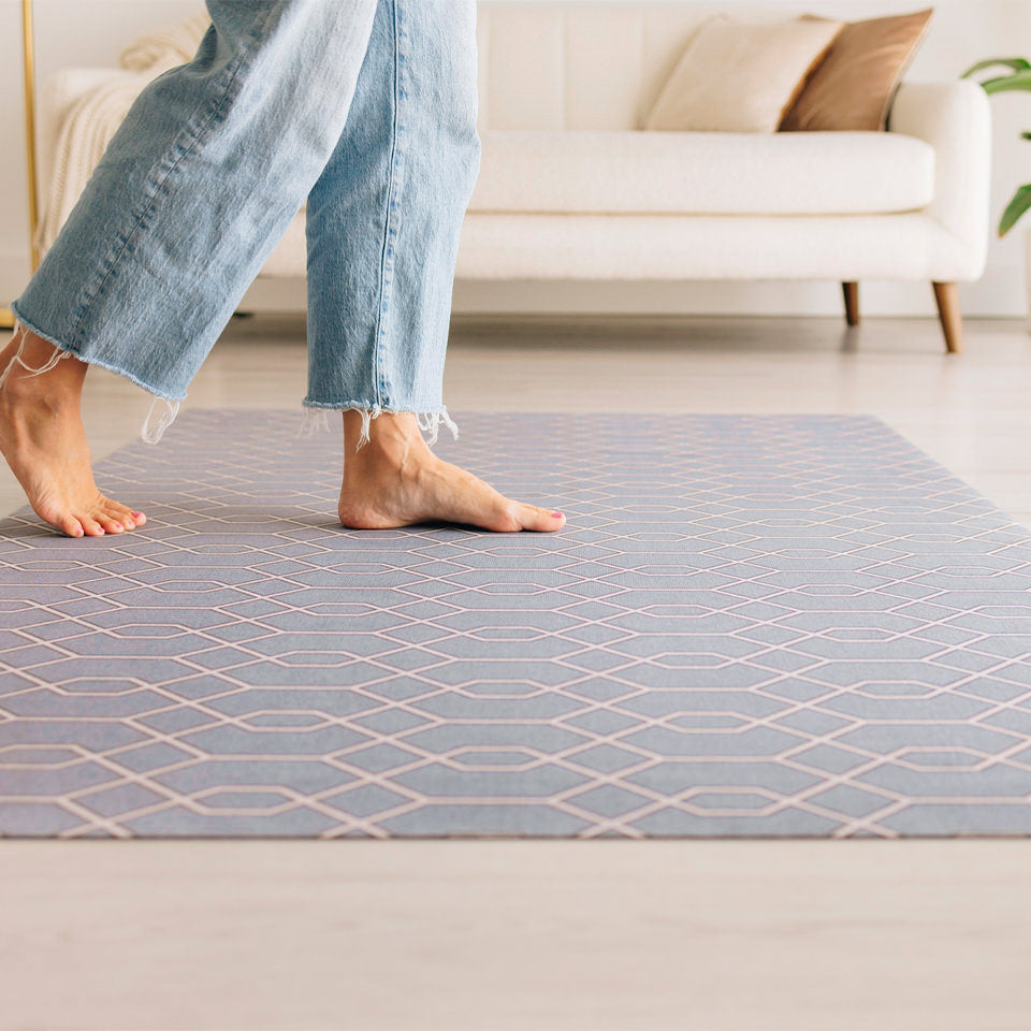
distance the cream throw pillow at x=741, y=74 and the brown throw pillow at x=858, y=75
(Unit: feet) 0.8 ft
Please tell me how long the cream throw pillow at x=741, y=74 is. (Unit: feet) 1.6 ft
